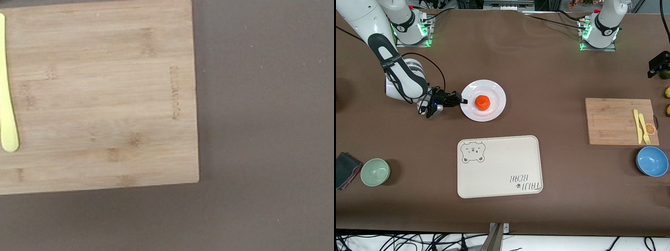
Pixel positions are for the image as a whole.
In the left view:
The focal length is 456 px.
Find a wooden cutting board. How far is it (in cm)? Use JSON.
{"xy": [90, 95], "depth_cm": 57.0}
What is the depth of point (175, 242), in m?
0.617
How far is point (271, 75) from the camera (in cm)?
58.4
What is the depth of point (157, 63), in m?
0.565
